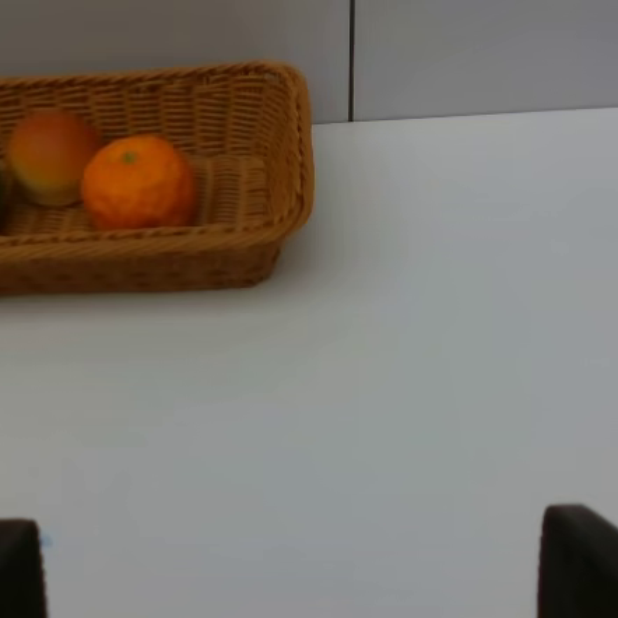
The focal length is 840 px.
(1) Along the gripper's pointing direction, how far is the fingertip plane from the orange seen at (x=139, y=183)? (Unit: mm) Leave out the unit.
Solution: 434
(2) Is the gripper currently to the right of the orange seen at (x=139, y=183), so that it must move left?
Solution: yes
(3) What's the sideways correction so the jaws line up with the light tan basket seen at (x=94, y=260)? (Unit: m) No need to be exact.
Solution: left: 0.10
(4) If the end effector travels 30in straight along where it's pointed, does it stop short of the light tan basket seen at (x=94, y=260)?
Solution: no
